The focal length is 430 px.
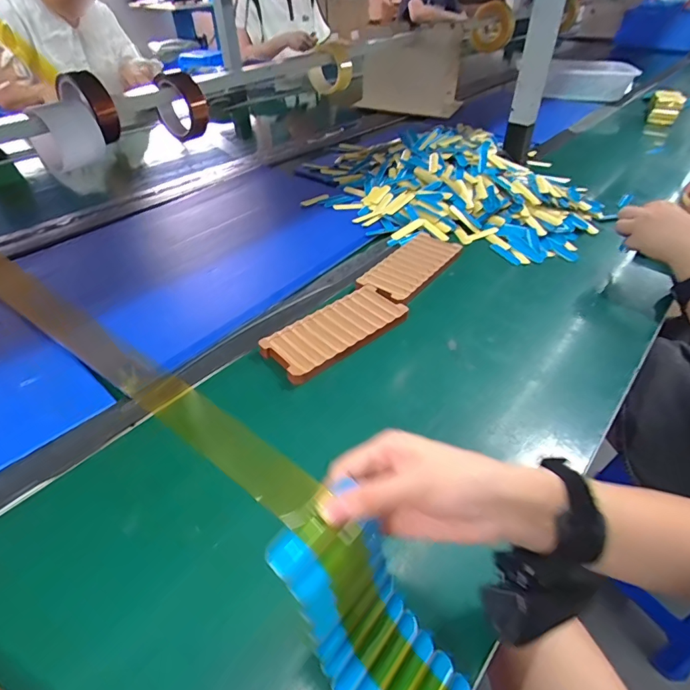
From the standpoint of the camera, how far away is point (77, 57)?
1479mm

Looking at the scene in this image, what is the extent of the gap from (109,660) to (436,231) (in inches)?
26.24

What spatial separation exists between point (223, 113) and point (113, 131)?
947 mm

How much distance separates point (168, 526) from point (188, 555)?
0.031 meters

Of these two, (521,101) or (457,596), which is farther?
(521,101)

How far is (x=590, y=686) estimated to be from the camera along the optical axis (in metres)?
0.454

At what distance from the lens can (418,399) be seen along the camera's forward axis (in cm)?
45.7

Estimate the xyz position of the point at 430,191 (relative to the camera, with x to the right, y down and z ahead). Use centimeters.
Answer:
(15.3, -27.6, 77.4)

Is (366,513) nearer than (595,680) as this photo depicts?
Yes

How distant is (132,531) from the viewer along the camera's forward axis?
13.66 inches

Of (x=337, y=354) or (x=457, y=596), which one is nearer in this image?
(x=457, y=596)

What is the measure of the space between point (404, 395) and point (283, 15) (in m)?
2.378

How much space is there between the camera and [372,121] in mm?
1345

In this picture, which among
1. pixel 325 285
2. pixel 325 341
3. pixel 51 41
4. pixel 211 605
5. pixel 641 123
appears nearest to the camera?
pixel 211 605

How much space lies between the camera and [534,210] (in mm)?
712

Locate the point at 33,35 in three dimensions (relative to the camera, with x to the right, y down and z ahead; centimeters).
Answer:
(-99.7, -99.1, 137.8)

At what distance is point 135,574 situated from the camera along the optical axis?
32.4cm

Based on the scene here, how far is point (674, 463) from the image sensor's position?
642 millimetres

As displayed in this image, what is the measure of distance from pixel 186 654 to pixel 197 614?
0.080ft

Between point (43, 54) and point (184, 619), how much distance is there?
1826mm

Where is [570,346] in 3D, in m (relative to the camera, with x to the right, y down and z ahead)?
(0.266, 0.001, 0.507)

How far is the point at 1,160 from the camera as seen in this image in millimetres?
1074

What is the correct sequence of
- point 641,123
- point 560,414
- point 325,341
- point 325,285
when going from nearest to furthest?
point 560,414, point 325,341, point 325,285, point 641,123
